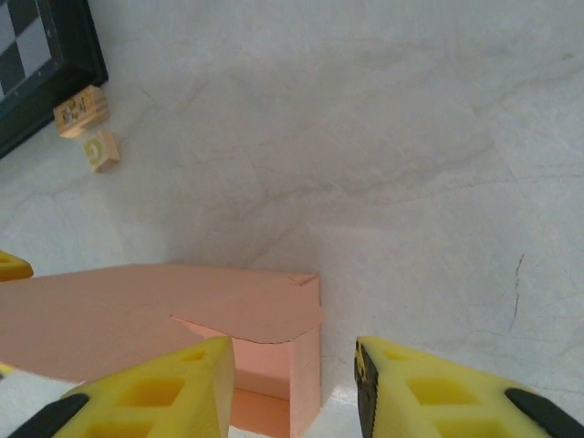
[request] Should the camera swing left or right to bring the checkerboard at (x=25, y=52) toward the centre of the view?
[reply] left
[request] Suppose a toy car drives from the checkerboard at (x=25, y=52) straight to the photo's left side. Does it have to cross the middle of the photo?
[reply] no
